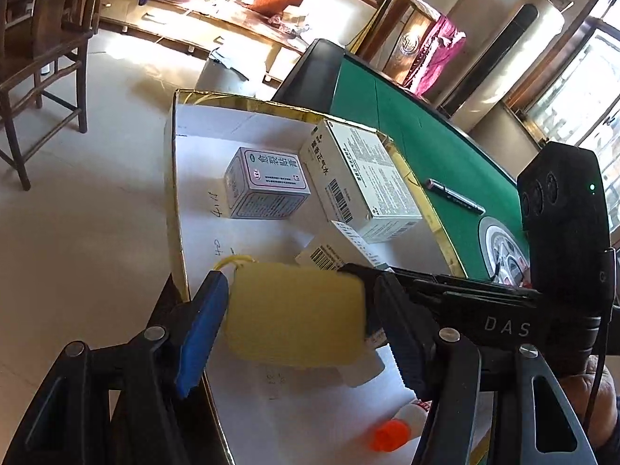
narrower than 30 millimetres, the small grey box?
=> no
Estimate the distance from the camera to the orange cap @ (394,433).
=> about 132 millimetres
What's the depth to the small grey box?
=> about 176 millimetres
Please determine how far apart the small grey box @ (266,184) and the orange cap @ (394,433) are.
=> about 177 millimetres
